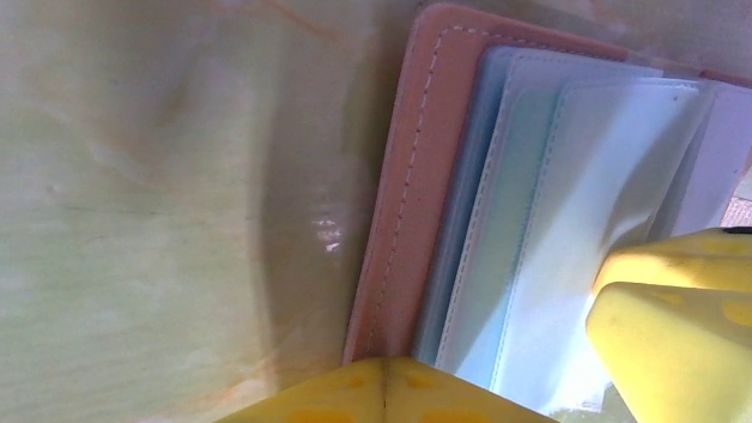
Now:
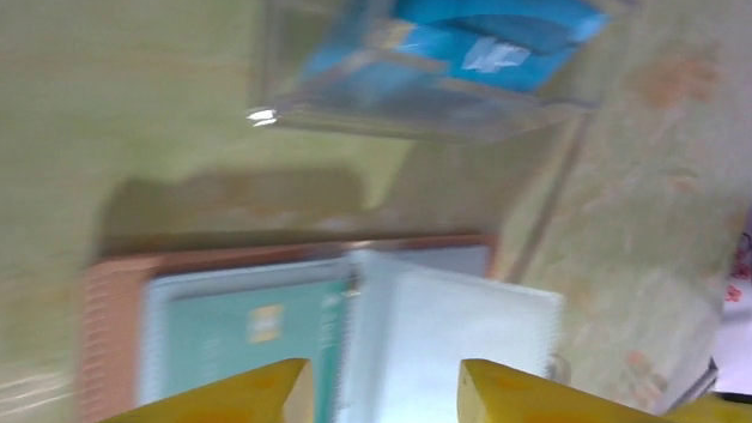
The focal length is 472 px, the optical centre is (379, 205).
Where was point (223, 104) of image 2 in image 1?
out of view
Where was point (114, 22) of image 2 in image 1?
out of view
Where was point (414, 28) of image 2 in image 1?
out of view
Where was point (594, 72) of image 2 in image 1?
out of view
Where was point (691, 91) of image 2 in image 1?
out of view
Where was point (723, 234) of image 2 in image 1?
out of view
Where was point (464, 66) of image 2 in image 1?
out of view
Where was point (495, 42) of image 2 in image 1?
out of view
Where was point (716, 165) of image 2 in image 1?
out of view
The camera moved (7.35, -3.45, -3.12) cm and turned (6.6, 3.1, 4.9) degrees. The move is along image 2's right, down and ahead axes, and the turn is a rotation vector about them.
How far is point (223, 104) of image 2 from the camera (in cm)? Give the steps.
In image 1: out of view, so can't triangulate
Depth by eye ≈ 12.3 cm
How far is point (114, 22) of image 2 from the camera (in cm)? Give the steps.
In image 1: out of view, so can't triangulate
Depth by eye ≈ 10.4 cm
